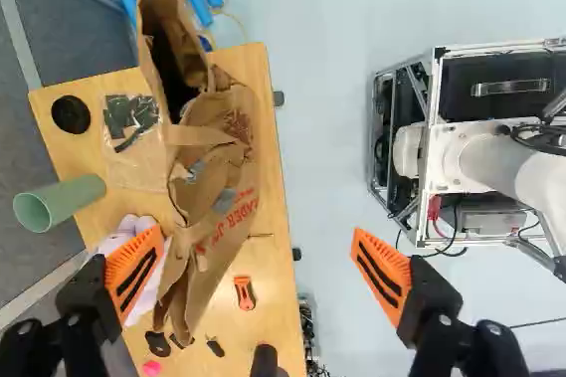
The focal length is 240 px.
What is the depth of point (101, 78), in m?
0.535
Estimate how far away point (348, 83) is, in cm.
108.1
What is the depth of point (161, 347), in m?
0.767
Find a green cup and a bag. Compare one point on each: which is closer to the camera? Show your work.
Green cup: pixel (34, 217), depth ≈ 50.4 cm
Bag: pixel (215, 112), depth ≈ 42.9 cm
Compare the depths: 42.9 < 50.4
Answer: bag
